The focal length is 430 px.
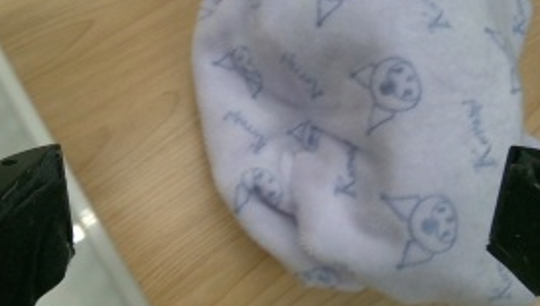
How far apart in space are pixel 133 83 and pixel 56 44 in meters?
0.049

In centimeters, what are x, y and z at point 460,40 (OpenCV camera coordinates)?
(7.2, -4.3, 16.8)

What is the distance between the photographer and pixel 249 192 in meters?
0.189

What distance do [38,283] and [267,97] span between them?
0.455ft

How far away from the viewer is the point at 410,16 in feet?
0.547

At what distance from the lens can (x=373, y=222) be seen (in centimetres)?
16.4

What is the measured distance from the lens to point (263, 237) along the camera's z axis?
0.189m

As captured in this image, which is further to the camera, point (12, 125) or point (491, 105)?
point (12, 125)

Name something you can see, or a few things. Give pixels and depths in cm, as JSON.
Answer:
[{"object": "cloth", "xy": [381, 101], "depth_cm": 16.6}]

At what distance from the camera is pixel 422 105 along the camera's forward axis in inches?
6.40

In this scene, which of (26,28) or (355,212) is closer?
(355,212)

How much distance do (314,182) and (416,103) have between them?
5.0 cm

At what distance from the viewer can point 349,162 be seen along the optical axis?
17.5 centimetres

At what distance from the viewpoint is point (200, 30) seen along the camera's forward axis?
0.696 ft

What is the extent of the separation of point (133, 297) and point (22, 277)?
14.0cm

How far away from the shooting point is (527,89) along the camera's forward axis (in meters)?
0.273

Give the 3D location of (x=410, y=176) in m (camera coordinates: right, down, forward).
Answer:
(0.051, 0.009, 0.161)
